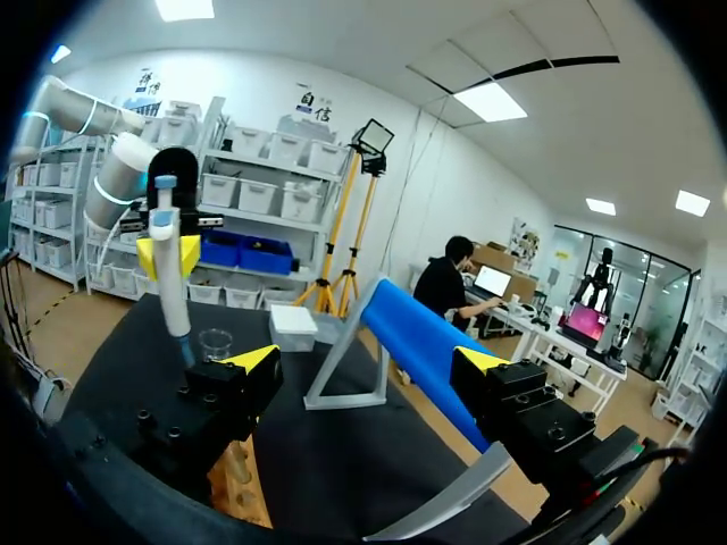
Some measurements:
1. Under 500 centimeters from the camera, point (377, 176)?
Yes
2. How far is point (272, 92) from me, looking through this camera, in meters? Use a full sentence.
Point (272, 92) appears at a camera distance of 1.758 meters.
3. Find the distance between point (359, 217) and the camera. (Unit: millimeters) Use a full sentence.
Point (359, 217) sits 2487 millimeters from the camera.
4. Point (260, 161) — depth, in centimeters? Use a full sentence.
From where the picture was taken, point (260, 161) is about 151.2 centimeters away.
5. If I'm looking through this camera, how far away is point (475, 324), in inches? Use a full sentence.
The z-distance from the camera to point (475, 324) is 114.0 inches.
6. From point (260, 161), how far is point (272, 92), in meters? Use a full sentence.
Taking depth into account, point (260, 161) and point (272, 92) are 0.986 meters apart.
